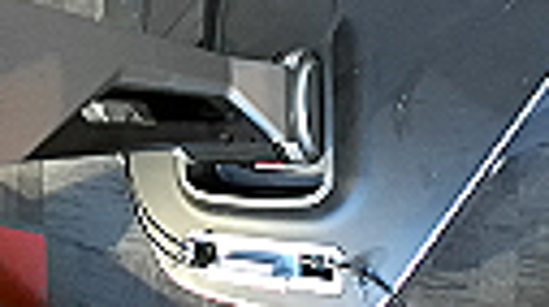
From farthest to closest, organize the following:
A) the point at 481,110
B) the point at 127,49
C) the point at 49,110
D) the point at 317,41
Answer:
the point at 317,41
the point at 481,110
the point at 127,49
the point at 49,110

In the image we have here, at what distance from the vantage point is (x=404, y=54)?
432 mm

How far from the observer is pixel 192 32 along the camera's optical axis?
56.3 cm

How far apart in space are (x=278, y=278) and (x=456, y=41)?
327 mm

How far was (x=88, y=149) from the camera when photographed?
0.745 ft

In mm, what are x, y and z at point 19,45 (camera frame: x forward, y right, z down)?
(172, -123, -52)

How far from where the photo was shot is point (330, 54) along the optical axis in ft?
1.400

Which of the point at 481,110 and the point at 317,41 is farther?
the point at 317,41

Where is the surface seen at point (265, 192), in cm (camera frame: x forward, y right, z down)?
(50.5, -1.2, 5.2)

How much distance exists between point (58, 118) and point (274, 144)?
24.1cm

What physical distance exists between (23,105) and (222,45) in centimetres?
41.6

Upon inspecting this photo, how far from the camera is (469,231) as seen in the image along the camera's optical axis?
2.216 feet

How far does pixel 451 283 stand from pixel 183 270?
478 millimetres

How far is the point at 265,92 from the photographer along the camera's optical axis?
355 millimetres

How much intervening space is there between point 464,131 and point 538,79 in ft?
0.253

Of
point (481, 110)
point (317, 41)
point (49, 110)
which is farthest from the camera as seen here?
point (317, 41)

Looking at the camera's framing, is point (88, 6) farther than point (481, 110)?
Yes

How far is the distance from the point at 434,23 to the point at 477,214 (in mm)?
387

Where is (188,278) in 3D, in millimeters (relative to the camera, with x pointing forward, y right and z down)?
(508, -119, 172)

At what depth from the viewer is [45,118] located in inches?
7.44

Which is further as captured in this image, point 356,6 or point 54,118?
point 356,6

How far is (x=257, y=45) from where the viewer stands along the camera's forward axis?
0.542 meters

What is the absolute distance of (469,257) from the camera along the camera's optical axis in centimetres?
67.8
